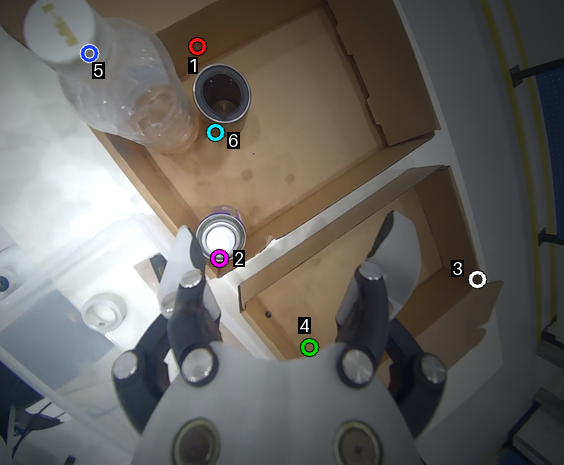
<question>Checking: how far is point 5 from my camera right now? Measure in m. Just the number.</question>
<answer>0.07</answer>
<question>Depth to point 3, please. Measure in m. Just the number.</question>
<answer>0.32</answer>
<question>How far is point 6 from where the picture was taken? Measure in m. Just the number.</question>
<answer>0.24</answer>
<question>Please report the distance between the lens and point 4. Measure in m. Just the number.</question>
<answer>0.35</answer>
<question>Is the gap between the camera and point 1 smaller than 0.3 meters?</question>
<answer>yes</answer>
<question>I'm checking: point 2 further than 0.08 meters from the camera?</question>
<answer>yes</answer>
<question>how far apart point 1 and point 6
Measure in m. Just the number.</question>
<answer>0.08</answer>
